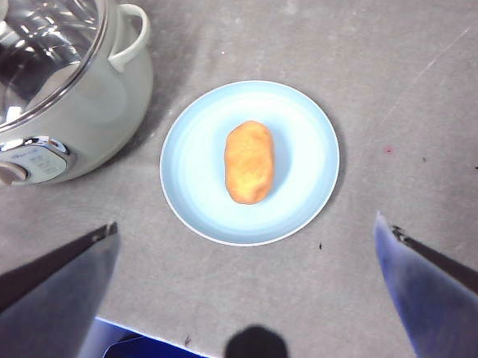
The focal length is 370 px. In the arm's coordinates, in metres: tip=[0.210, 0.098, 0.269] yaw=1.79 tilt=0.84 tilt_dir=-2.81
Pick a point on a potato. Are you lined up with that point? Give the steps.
Potato: at (248, 156)
Going straight down, the gripper lands at: (280, 305)
Gap right in the picture ≈ -0.025 m
Gap up in the picture ≈ 0.134 m
Picture right, in the arm's axes = (cos(yaw), sin(yaw)) = (cos(1.79), sin(1.79)) = (-0.217, 0.976)
Picture up, in the arm's axes = (-sin(yaw), cos(yaw)) = (-0.976, -0.217)
Move = gap right * picture right + gap up * picture up = -0.025 * (-0.217, 0.976) + 0.134 * (-0.976, -0.217) = (-0.125, -0.053) m
Target = tip + move = (0.210, 0.098) + (-0.125, -0.053) = (0.085, 0.045) m
Length of the move = sqrt((-0.125)^2 + (-0.053)^2) = 0.136 m
Lined up (within 0.02 m)? 0.136 >= 0.02, so no
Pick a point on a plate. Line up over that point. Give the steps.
Plate: at (304, 137)
Going straight down, the gripper lands at: (280, 305)
Gap right in the picture ≈ 0.035 m
Gap up in the picture ≈ 0.179 m
Picture right, in the arm's axes = (cos(yaw), sin(yaw)) = (cos(1.79), sin(1.79)) = (-0.217, 0.976)
Picture up, in the arm's axes = (-sin(yaw), cos(yaw)) = (-0.976, -0.217)
Move = gap right * picture right + gap up * picture up = 0.035 * (-0.217, 0.976) + 0.179 * (-0.976, -0.217) = (-0.182, -0.005) m
Target = tip + move = (0.210, 0.098) + (-0.182, -0.005) = (0.028, 0.093) m
Length of the move = sqrt((-0.182)^2 + (-0.005)^2) = 0.182 m
Lined up to begin with (within 0.02 m)? 0.182 >= 0.02, so no
